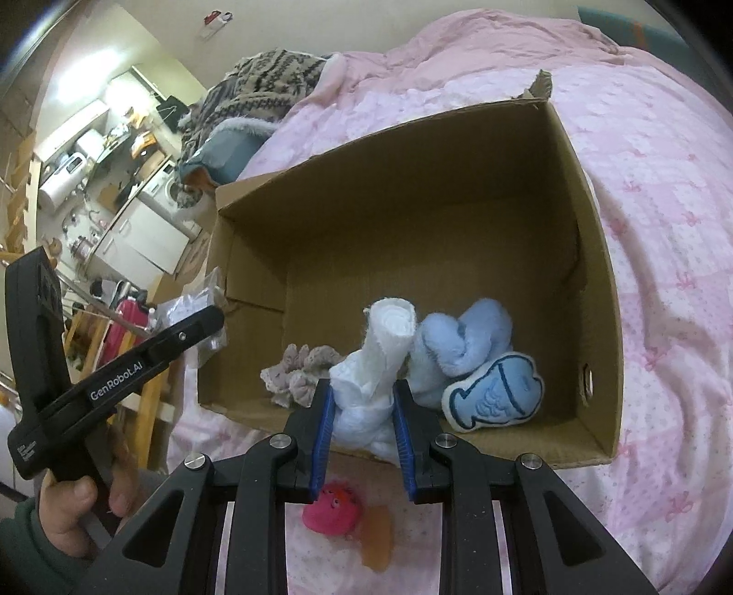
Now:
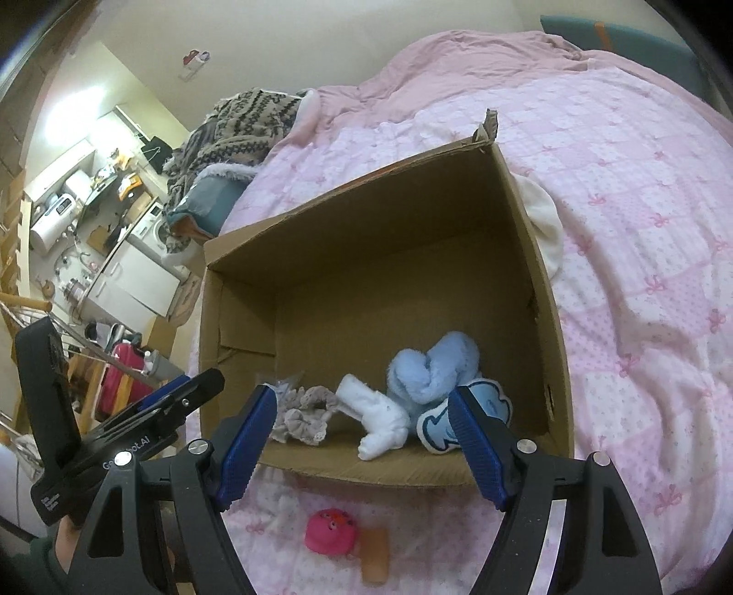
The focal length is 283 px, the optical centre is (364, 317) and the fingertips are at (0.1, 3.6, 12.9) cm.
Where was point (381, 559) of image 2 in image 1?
[383, 543]
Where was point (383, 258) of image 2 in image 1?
[409, 216]
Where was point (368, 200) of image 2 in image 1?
[397, 152]
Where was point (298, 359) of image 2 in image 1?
[309, 317]
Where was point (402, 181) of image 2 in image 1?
[437, 133]
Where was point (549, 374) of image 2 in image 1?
[590, 352]
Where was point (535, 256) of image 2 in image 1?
[593, 221]
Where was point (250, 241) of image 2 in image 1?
[265, 185]
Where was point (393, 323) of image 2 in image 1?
[419, 286]
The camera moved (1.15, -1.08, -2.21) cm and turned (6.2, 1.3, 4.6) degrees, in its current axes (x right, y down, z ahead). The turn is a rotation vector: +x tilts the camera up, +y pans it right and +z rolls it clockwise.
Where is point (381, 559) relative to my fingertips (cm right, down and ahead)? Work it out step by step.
In image 1: (383, 543)
Lens distortion: too large to triangulate
Depth ≈ 16.4 cm
Right of the camera ≈ 1.4 cm
Down from the camera ≈ 19.4 cm
From the fingertips = (right, down, depth) − fingertips = (1.4, 19.4, 16.4) − (0.1, 3.6, 12.9) = (1.3, 15.8, 3.5) cm
Is that point where the fingertips would close? no
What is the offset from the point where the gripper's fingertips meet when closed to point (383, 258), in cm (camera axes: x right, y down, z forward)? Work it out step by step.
In image 1: (409, 216)
Lens distortion: too large to triangulate
Depth ≈ 27.6 cm
Right of the camera ≈ 1.9 cm
Down from the camera ≈ -5.9 cm
From the fingertips = (right, down, depth) − fingertips = (1.9, -5.9, 27.6) − (0.1, 3.6, 12.9) = (1.8, -9.5, 14.7) cm
Is that point where the fingertips would close? no
